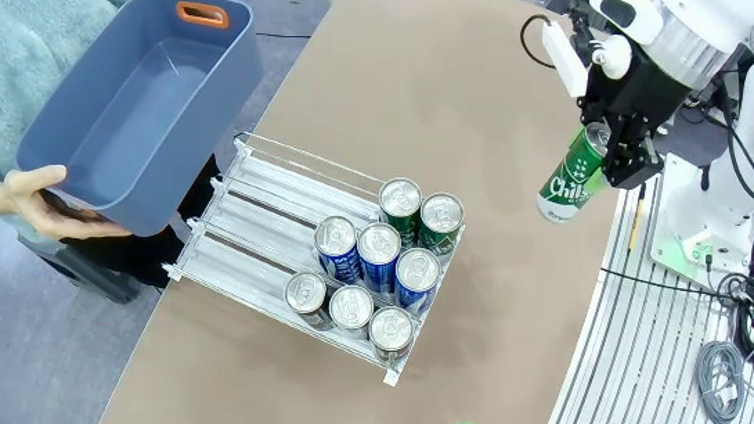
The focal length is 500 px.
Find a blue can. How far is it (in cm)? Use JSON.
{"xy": [334, 236], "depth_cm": 58.5}
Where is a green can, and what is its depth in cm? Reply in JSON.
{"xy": [399, 194], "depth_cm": 58.6}
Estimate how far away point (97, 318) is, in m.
1.730
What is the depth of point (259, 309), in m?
0.717
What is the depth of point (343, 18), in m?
0.849
